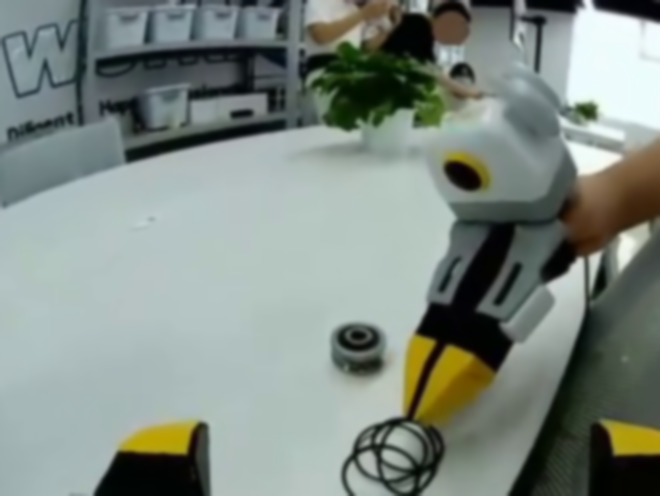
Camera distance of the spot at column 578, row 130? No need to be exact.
Estimated at 9 feet.
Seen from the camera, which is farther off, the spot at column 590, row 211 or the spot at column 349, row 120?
My answer is the spot at column 349, row 120.
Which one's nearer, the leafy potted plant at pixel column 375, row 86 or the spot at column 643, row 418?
The spot at column 643, row 418, I think.
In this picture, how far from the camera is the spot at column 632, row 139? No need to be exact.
Depth: 12 feet.
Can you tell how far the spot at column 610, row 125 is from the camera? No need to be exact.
Looks like 12 feet.
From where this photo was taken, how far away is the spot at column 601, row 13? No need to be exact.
Close to 11 feet.
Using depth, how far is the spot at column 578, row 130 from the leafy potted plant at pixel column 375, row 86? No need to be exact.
Roughly 10 feet in a straight line.
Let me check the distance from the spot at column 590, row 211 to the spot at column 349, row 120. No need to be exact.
roughly 3 feet
